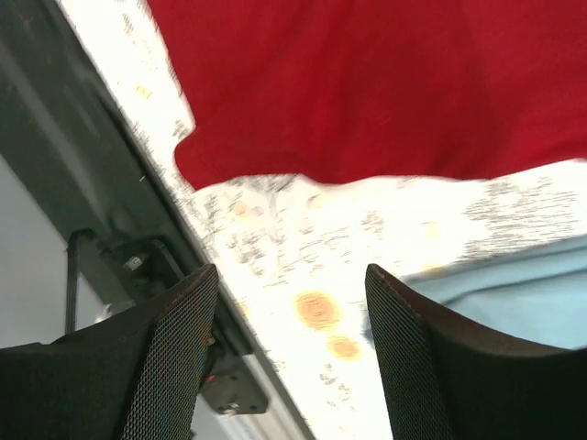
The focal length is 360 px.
Tell me the distance between the camera and pixel (535,287).
Answer:
8 inches.
How far is pixel (210,401) from me, looking through this camera?
Answer:
14 inches.
Which is nearest the camera out of pixel (435,259) and pixel (304,52)?
Answer:
Pixel (304,52).
